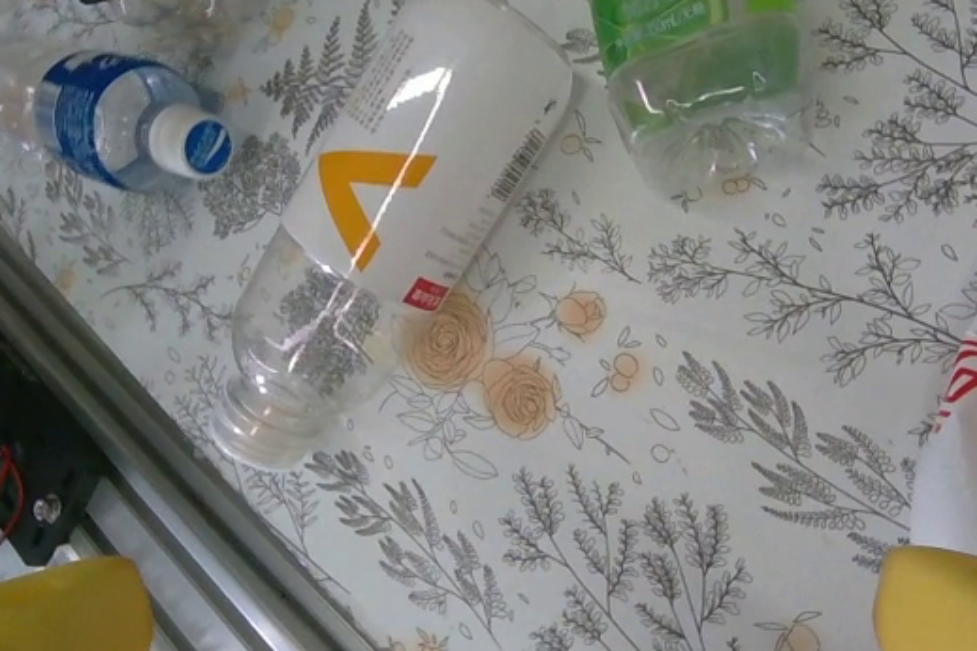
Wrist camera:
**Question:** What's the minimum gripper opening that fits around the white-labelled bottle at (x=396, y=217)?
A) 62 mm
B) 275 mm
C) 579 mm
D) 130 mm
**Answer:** A) 62 mm

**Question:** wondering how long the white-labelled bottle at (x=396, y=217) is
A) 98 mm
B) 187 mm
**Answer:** B) 187 mm

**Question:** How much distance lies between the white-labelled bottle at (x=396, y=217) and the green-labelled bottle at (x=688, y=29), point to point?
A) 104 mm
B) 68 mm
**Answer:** A) 104 mm

